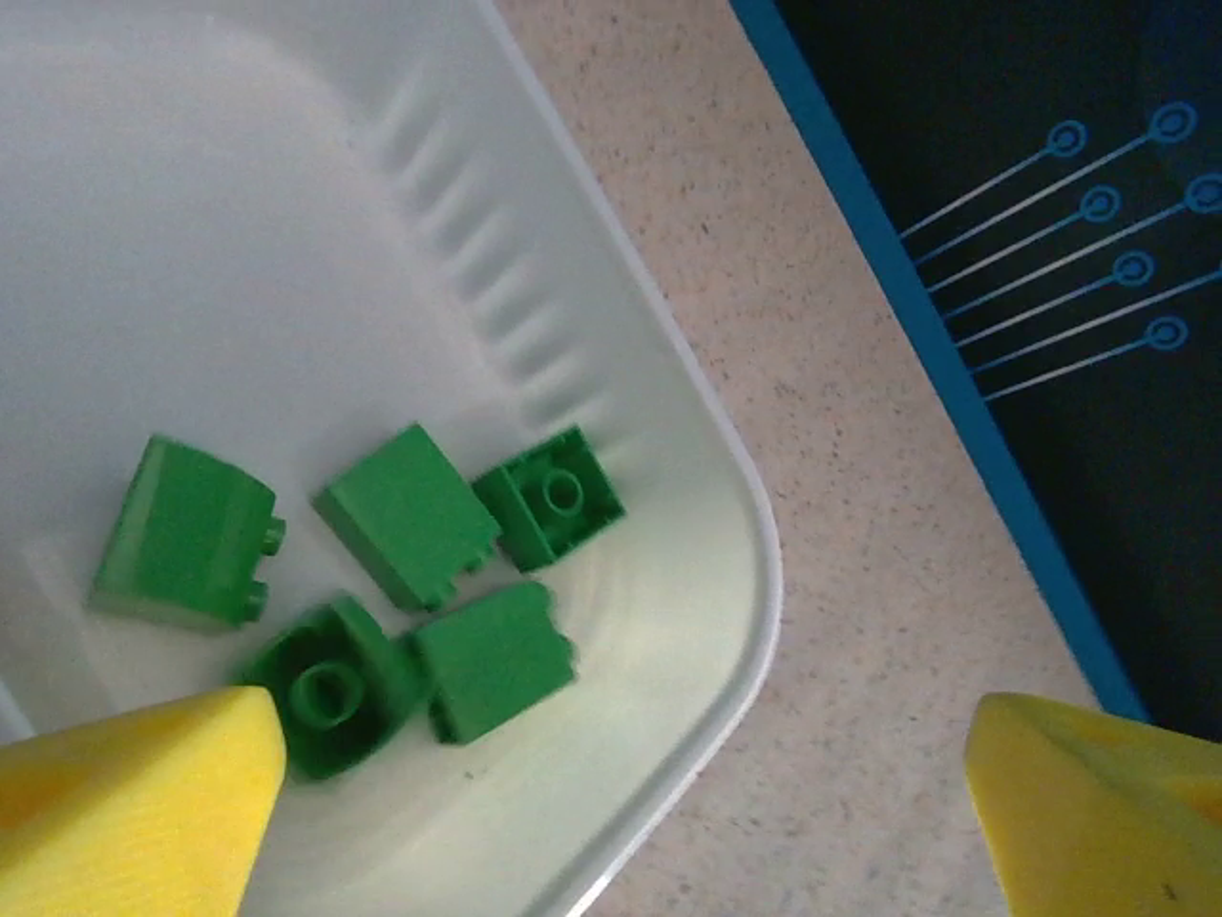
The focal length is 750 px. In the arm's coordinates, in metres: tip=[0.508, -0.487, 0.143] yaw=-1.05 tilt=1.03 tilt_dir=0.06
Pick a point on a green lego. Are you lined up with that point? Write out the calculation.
Green lego: at (193, 533)
Spot straight below the gripper: (371, 745)
Error right in the image ≈ -0.043 m
Error up in the image ≈ 0.041 m
Image right, in the arm's axes = (cos(yaw), sin(yaw)) = (cos(-1.05), sin(-1.05)) = (0.498, -0.867)
Image up, in the arm's axes = (-sin(yaw), cos(yaw)) = (0.867, 0.498)
Move = error right * image right + error up * image up = -0.043 * (0.498, -0.867) + 0.041 * (0.867, 0.498) = (0.014, 0.058) m
New position = tip + move = (0.508, -0.487) + (0.014, 0.058) = (0.522, -0.429) m
Length of the move = sqrt(0.014^2 + 0.058^2) = 0.060 m
Lined up (within 0.02 m)? 0.060 >= 0.02, so no
